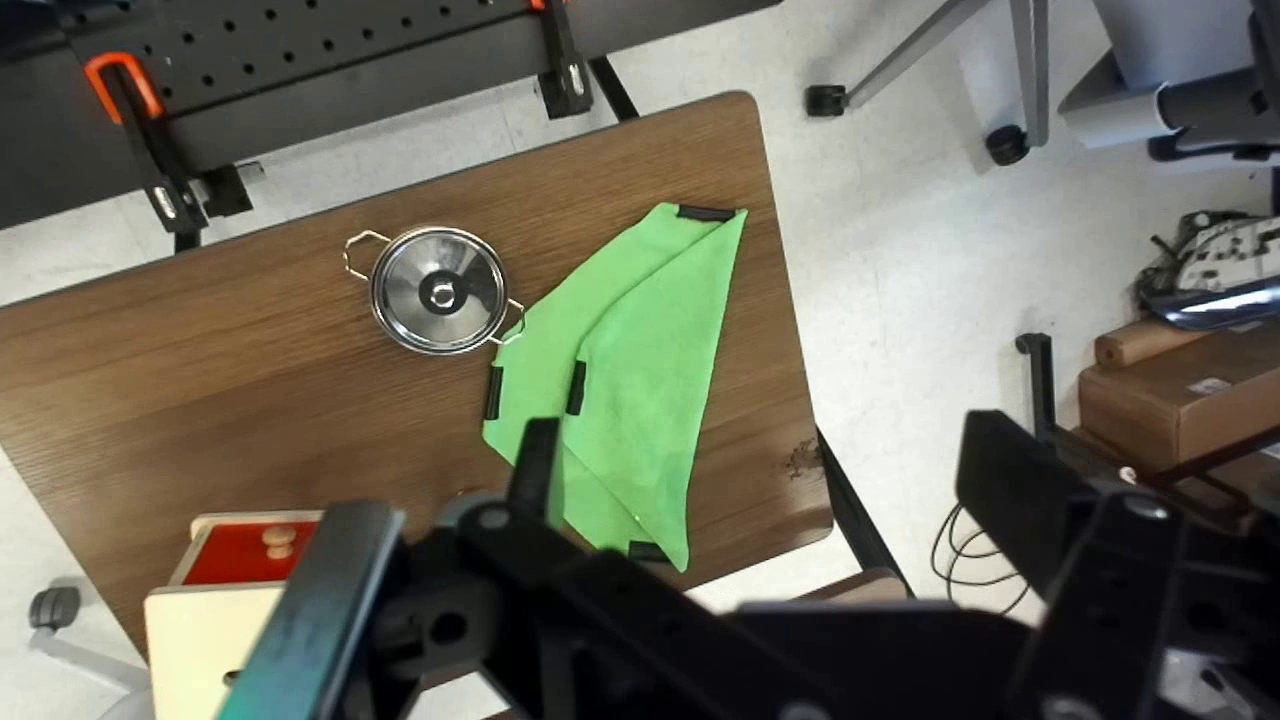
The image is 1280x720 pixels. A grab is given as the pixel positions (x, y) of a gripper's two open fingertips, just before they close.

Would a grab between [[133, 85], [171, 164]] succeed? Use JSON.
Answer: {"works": false, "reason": "too_narrow"}

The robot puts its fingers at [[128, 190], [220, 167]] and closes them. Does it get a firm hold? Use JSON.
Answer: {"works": true}

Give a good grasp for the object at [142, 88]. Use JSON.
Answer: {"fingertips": [[122, 161], [196, 141]]}

